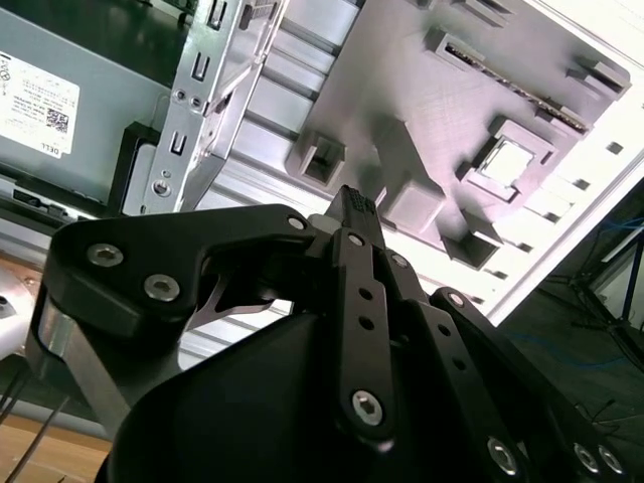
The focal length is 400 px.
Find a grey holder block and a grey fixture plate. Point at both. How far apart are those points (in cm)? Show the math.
Grey holder block: at (481, 242), depth ≈ 38.1 cm
Grey fixture plate: at (385, 75), depth ≈ 32.3 cm
Gap in the image plane ≈ 16.9 cm
Depth gap = 38.1 - 32.3 = 5.8 cm
Distance = √(gap in the image plane² + depth gap²) = √(16.9² + 5.8²) = 17.9 cm
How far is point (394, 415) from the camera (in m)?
0.066
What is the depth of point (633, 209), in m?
1.285
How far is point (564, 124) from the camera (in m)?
0.314
